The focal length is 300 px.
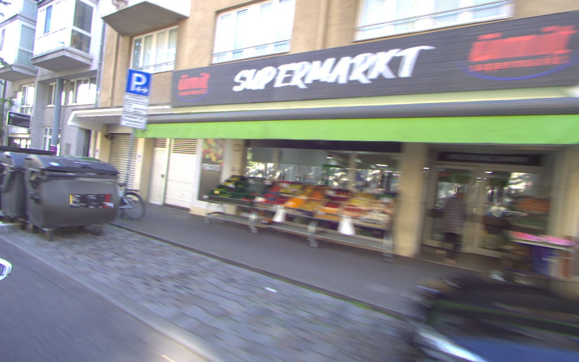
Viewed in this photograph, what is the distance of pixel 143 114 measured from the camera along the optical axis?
24.7 feet

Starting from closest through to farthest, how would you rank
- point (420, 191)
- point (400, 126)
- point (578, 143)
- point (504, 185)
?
point (578, 143)
point (400, 126)
point (420, 191)
point (504, 185)

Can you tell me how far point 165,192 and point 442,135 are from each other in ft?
32.9

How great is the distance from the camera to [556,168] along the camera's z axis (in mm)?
5966

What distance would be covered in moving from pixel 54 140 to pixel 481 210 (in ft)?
65.0

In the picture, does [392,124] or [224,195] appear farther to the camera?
[224,195]

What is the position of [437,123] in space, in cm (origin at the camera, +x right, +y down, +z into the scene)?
(202, -88, 410)

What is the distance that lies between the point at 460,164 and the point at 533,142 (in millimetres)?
4336

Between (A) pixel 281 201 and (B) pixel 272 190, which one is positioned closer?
(A) pixel 281 201

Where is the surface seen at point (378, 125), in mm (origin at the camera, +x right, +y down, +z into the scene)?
(1332, -931, 4511)

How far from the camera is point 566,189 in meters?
5.16

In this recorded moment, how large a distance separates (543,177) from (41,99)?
2365 cm

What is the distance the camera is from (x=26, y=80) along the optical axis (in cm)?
1808

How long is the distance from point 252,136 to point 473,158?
557 centimetres

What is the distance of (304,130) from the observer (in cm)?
515

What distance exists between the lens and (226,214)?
8.96 meters

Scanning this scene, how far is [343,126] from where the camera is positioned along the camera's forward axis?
4782 mm

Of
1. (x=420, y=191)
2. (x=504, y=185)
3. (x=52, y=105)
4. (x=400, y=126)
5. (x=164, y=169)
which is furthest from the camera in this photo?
(x=504, y=185)

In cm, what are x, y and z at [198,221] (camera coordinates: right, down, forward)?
(-268, 91, 860)

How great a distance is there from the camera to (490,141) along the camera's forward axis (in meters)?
3.74

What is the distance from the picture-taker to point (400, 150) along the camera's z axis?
262 inches

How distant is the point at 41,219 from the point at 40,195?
0.41m
